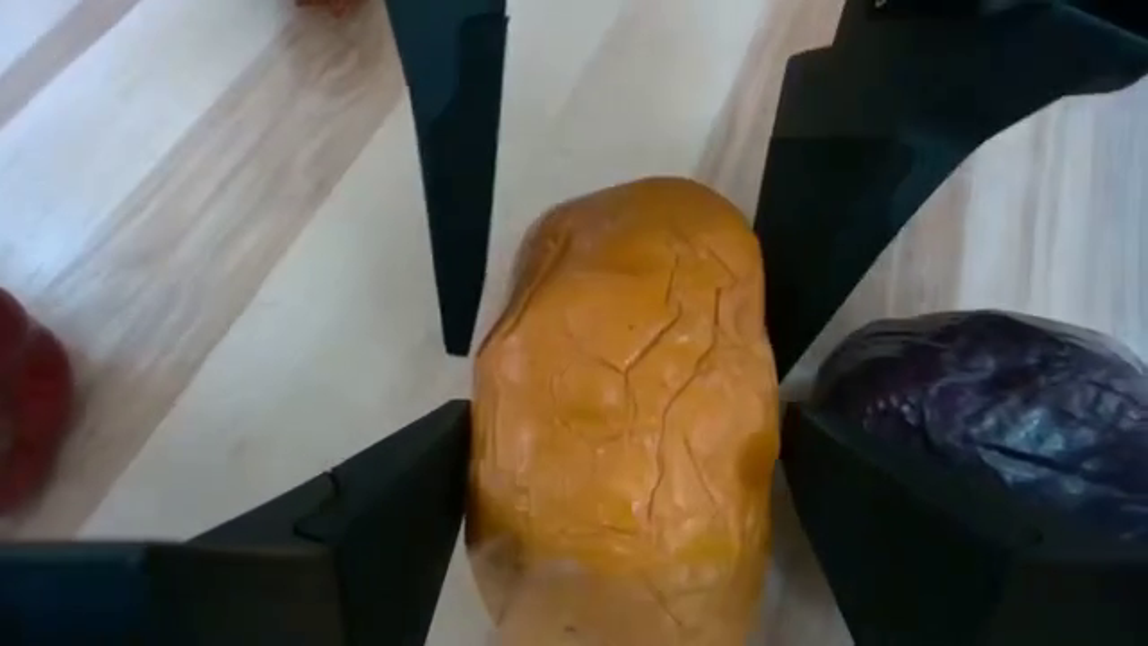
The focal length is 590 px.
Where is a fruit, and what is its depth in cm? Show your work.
Location: (619, 395)
Endpoints: (472, 411), (777, 411)
Apparent size = 777 - 472 = 305 px
True size ~ 4.6 cm
Distance from the camera = focal length * true size / apparent size = 590 * 4.6 / 305 = 8.9 cm
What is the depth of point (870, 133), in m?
0.10
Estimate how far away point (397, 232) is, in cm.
15.6
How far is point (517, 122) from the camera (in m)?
0.17
